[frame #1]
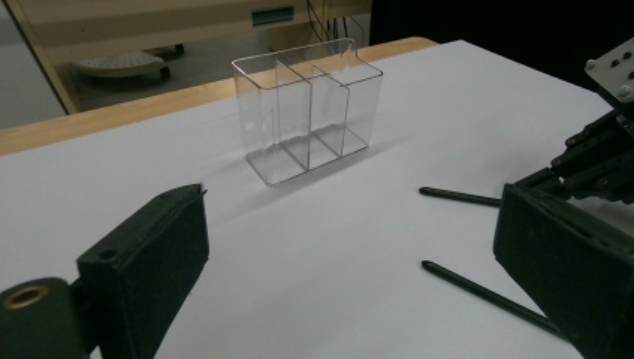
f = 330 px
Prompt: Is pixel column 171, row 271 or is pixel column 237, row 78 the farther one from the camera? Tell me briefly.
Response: Pixel column 237, row 78 is the farther one.

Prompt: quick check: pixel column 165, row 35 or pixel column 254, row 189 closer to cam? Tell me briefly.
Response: Pixel column 254, row 189, I think.

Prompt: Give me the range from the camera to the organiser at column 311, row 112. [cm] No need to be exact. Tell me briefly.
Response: 28 cm or so.

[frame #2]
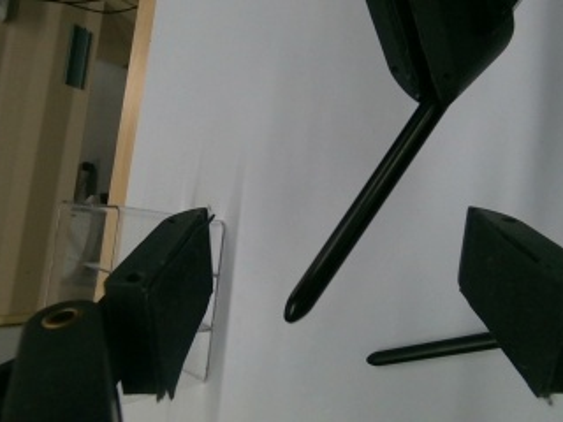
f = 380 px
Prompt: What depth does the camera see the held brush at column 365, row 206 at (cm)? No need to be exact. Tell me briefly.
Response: The depth is 11 cm.

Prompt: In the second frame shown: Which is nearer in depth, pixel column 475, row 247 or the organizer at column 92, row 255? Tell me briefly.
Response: That's pixel column 475, row 247.

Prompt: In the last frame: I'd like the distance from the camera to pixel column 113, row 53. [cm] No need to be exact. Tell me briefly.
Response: 188 cm or so.

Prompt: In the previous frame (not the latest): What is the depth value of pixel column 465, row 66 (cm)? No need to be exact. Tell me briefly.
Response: Around 55 cm.

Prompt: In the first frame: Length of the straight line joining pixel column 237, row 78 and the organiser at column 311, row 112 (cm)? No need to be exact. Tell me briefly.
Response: Roughly 7 cm in a straight line.

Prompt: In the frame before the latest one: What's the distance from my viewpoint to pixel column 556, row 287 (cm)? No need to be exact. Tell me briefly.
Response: That's 7 cm.

